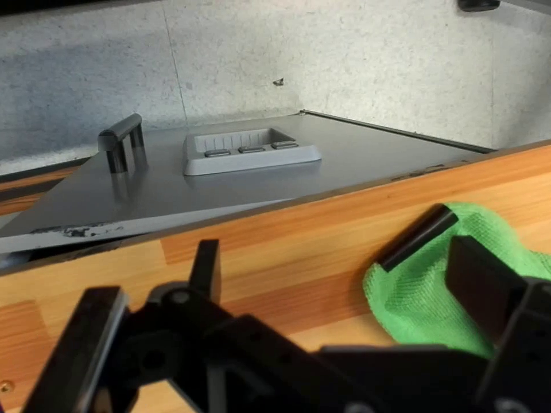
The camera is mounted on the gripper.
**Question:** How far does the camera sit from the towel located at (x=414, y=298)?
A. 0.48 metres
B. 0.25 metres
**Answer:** B.

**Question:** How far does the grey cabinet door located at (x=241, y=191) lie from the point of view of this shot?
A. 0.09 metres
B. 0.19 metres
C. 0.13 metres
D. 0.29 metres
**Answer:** D.

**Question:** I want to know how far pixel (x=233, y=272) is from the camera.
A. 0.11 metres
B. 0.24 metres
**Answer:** B.

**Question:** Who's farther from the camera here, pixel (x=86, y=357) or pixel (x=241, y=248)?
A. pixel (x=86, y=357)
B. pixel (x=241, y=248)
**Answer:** B.

